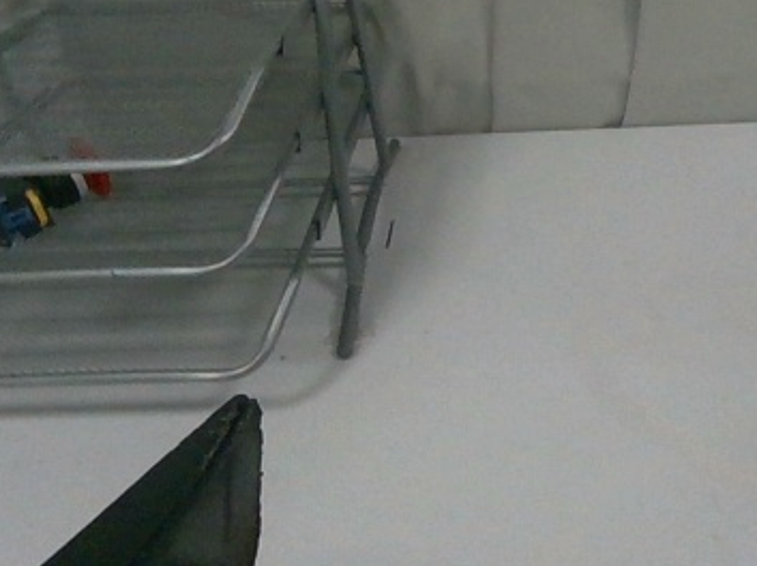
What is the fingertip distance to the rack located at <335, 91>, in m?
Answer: 0.439
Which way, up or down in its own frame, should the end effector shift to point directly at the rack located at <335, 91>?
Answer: down
